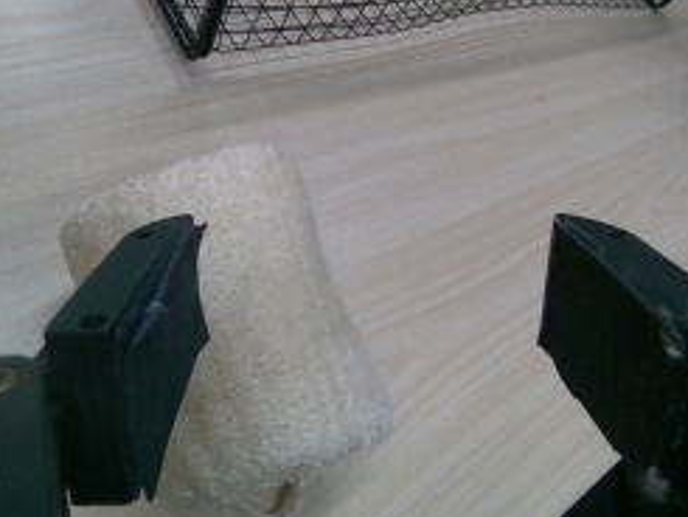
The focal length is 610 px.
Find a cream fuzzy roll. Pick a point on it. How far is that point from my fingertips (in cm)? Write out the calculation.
Where the fingertips would meet: pixel (366, 259), depth: about 11.4 cm
Cream fuzzy roll: pixel (287, 400), depth: about 12.8 cm
Forward = object depth - fingertip depth = 12.8 - 11.4 = 1.4 cm
Right of the fingertips: about -1.5 cm
Down from the fingertips: about 3.1 cm
Total distance = sqrt(forward^2 + right^2 + down^2) = sqrt(1.4^2 + (-1.5)^2 + 3.1^2) = 3.7 cm
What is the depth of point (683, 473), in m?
0.068
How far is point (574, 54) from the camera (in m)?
0.360
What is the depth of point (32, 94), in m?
0.212
